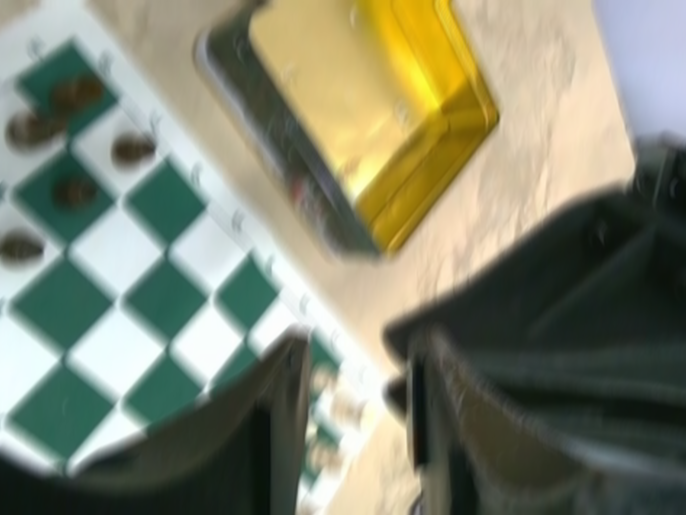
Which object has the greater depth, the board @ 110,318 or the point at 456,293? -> The board @ 110,318.
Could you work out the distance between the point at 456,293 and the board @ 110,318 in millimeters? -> 221 millimeters.
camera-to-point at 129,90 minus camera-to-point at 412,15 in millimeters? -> -116 millimeters.
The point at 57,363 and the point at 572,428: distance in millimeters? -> 254 millimeters.
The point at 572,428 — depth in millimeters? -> 159 millimeters.
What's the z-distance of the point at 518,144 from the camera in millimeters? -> 587 millimeters.
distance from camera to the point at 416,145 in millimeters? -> 481 millimeters.
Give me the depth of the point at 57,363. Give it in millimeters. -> 318 millimeters.
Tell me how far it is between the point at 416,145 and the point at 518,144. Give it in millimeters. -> 156 millimeters.
